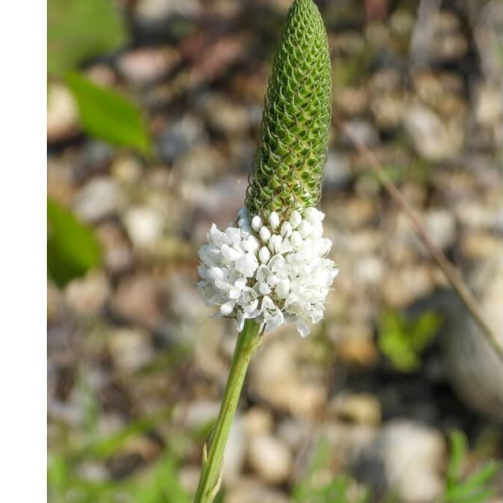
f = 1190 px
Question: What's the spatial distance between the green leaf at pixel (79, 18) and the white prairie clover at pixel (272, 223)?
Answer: about 9.9 cm

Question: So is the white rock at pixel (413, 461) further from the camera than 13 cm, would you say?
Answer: yes

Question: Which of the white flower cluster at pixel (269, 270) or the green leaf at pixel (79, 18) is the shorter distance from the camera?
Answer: the white flower cluster

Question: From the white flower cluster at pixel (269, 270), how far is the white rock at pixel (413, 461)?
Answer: about 14.7 cm

